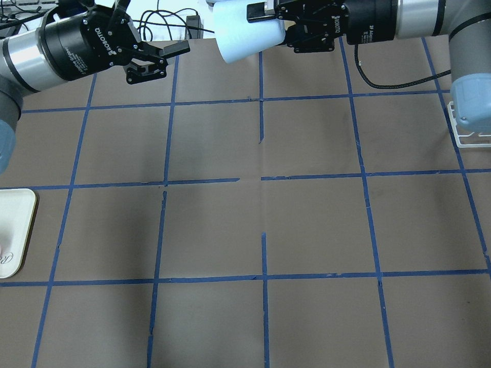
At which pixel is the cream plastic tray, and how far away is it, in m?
(7, 213), 0.876 m
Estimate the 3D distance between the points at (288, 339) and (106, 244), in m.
0.463
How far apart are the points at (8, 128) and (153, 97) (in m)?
0.594
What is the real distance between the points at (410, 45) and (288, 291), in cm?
77.7
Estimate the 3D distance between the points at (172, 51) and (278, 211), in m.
0.452
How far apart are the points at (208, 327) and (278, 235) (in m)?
0.247
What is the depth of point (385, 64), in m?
1.007
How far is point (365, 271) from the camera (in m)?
0.779
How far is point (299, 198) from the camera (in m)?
0.861
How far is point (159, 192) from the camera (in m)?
0.887
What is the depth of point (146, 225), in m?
0.854
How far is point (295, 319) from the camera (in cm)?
74.3
